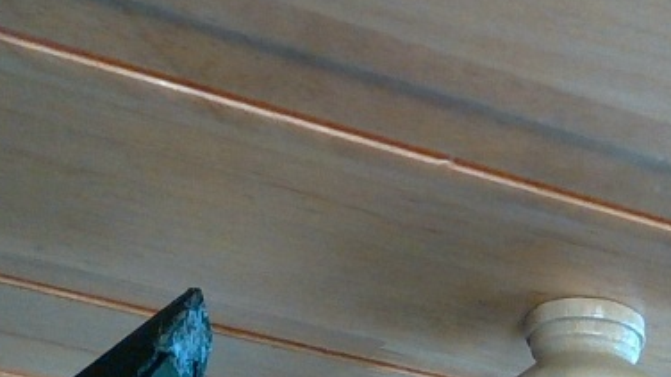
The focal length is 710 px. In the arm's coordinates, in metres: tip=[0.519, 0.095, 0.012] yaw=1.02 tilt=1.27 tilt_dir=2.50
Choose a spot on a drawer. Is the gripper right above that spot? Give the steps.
Drawer: pixel (307, 247)
Going straight down, the gripper lands at: (486, 306)
Offset right in the image ≈ -0.025 m
Offset up in the image ≈ 0.007 m
Image right, in the arm's axes = (cos(yaw), sin(yaw)) = (cos(1.02), sin(1.02)) = (0.523, 0.852)
Image up, in the arm's axes = (-sin(yaw), cos(yaw)) = (-0.852, 0.523)
Move = offset right × image right + offset up × image up = -0.025 × (0.523, 0.852) + 0.007 × (-0.852, 0.523) = (-0.019, -0.018) m
Goal = tip + move = (0.519, 0.095) + (-0.019, -0.018) = (0.500, 0.077) m
Length of the move = √((-0.019)² + (-0.018)²) = 0.026 m
Lined up (within 0.02 m)? 0.026 ≥ 0.02, so no
